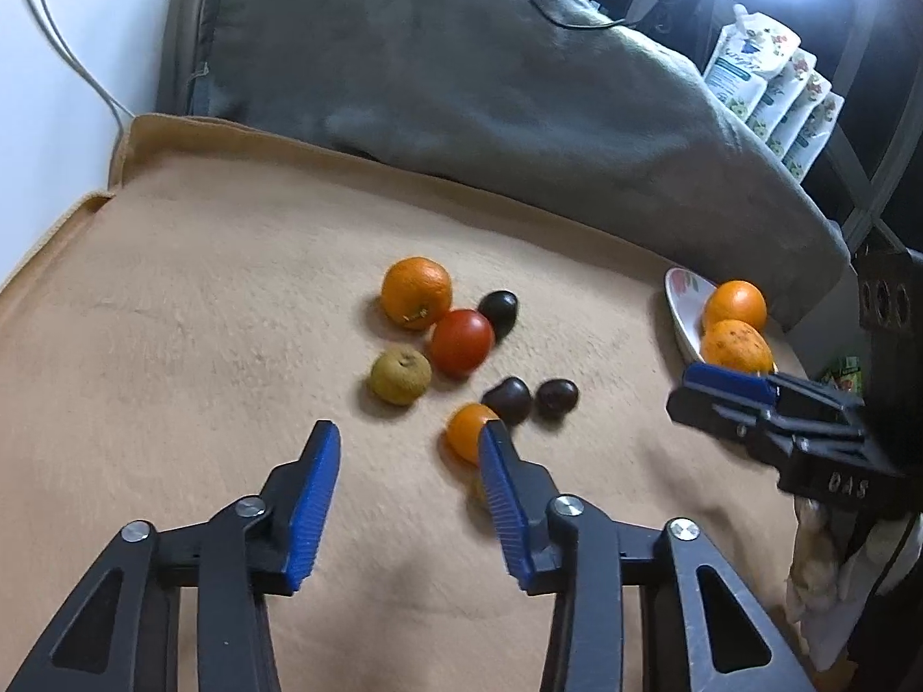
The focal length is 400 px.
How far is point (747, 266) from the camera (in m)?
0.342
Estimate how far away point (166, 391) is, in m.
0.143
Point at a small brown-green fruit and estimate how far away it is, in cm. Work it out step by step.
Pixel: (401, 376)
Opposite edges: (379, 396), (421, 354)
Size in the image = √((421 − 379)² + (396 − 354)²) = 59 px
True size ≈ 2.6 cm
Distance = focal length × true size ÷ size in the image = 400 × 2.6 ÷ 59 = 17.6 cm
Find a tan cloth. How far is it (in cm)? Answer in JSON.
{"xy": [166, 355], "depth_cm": 15.3}
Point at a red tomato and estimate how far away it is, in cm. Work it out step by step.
Pixel: (462, 337)
Opposite edges: (439, 321), (481, 362)
Size in the image = √((481 − 439)² + (362 − 321)²) = 59 px
True size ≈ 2.8 cm
Distance = focal length × true size ÷ size in the image = 400 × 2.8 ÷ 59 = 19.0 cm
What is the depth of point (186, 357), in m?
0.156
